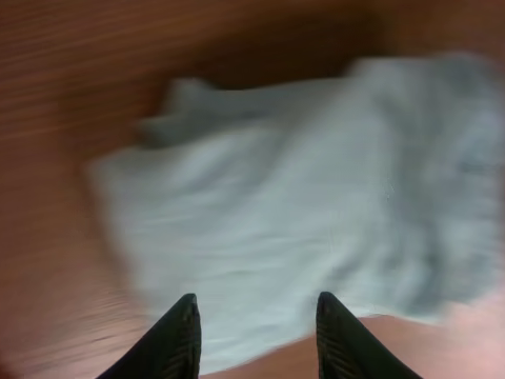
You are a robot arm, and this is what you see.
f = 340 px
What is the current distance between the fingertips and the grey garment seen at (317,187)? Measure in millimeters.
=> 134 mm
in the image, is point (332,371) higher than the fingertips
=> no
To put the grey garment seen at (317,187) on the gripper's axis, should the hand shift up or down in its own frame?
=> down
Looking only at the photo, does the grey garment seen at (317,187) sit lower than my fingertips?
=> no
